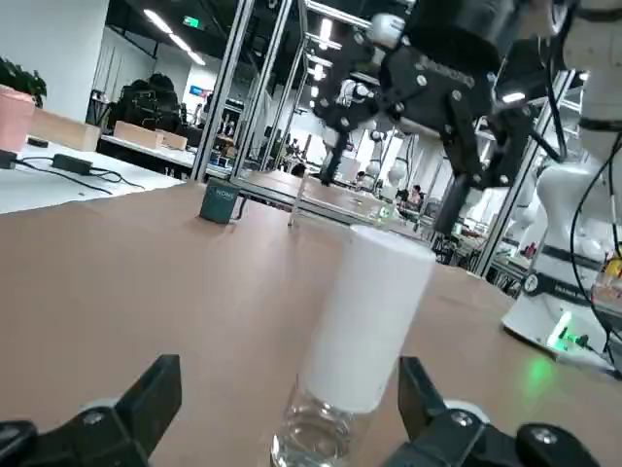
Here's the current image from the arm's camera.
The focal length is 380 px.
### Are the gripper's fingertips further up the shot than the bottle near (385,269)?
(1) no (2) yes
1

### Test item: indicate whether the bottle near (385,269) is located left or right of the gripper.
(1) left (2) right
2

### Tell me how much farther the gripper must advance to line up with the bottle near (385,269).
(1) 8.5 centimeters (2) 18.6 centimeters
1

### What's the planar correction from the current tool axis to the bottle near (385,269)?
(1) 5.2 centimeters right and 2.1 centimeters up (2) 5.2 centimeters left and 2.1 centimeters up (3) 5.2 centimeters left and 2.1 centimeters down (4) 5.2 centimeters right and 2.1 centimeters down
1

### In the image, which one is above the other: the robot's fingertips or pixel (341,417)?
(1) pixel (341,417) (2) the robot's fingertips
2

